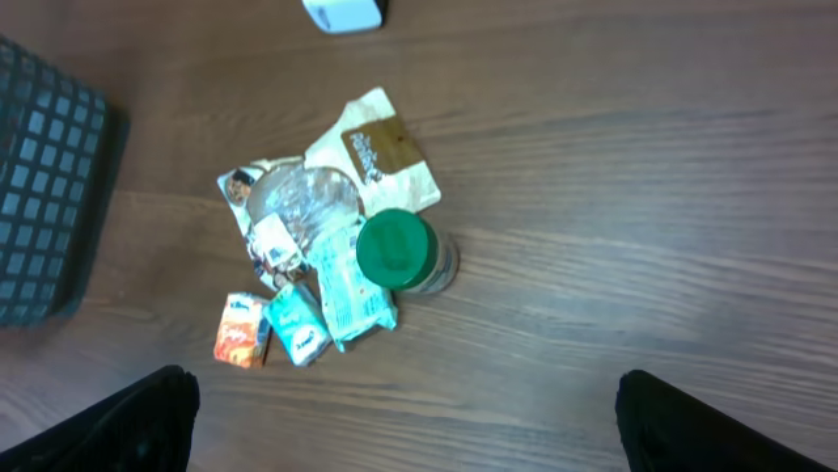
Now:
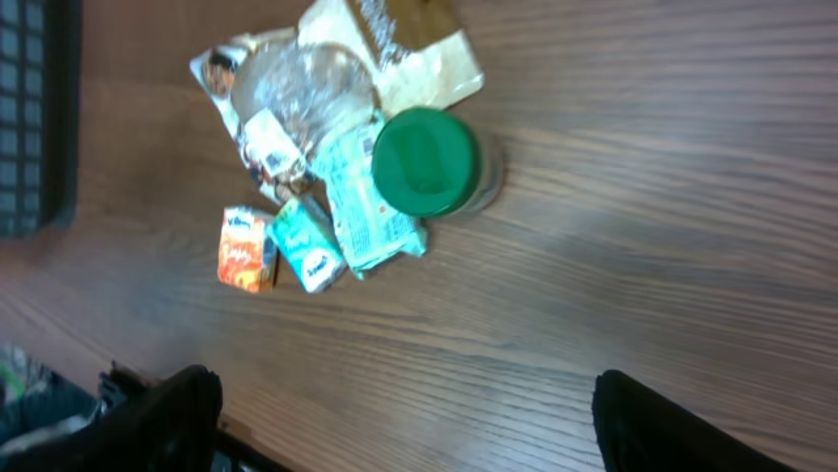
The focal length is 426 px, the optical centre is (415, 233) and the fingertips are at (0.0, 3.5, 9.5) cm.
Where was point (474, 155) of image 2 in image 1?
[431, 241]
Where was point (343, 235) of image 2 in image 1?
[329, 312]
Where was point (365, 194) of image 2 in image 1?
[349, 279]
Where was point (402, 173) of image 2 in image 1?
[379, 255]
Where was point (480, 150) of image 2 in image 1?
[436, 239]
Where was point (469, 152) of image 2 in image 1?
[427, 239]
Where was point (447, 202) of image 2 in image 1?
[411, 275]
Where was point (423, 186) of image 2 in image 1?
[394, 265]
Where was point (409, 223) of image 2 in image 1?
[383, 301]
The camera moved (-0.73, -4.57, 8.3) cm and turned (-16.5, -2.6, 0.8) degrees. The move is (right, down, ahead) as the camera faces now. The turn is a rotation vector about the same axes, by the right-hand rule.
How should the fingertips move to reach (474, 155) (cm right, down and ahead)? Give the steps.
In image 1: (431, 241)
Lens distortion: small
Without the rotation = (431, 241) rotated by (16.5, 2.6, -0.8) degrees = (451, 115)
Disparity in y = 115 - 155 = -40 px
Pixels from centre = 115 - 233 = -118 px
Depth = (focal length × move down - pixels from centre × move ahead) / disparity = (426 × (-4.57) - (-118) × 8.3) / (-40) = (-1946.82 - (-979.4)) / (-40) = -967.42 / (-40) = 24.2 cm
Right of the camera = (x - centre x) × depth / focal length = (474 - 415) × 24.2 / 426 = 3.4 cm
Down from the camera = (y - centre y) × depth / focal length = (155 - 233) × 24.2 / 426 = -4.4 cm
Offset = (right, down, depth) - fingertips = (3.4, -4.4, 24.2) - (0.0, 3.5, 9.5) = (3.4, -7.9, 14.7) cm
Between the fingers? no
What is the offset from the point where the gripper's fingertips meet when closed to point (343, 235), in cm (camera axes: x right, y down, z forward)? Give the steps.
In image 1: (329, 312)
Lens distortion: small
Without the rotation = (329, 312) rotated by (16.5, 2.6, -0.8) degrees = (350, 189)
Disparity in y = 189 - 235 = -46 px
Pixels from centre = 189 - 233 = -44 px
Depth = (focal length × move down - pixels from centre × move ahead) / disparity = (426 × (-4.57) - (-44) × 8.3) / (-46) = (-1946.82 - (-365.2)) / (-46) = -1581.62 / (-46) = 34.4 cm
Right of the camera = (x - centre x) × depth / focal length = (343 - 415) × 34.4 / 426 = -5.8 cm
Down from the camera = (y - centre y) × depth / focal length = (235 - 233) × 34.4 / 426 = 0.2 cm
Offset = (right, down, depth) - fingertips = (-5.8, 0.2, 34.4) - (0.0, 3.5, 9.5) = (-5.8, -3.3, 24.9) cm
Between the fingers? no
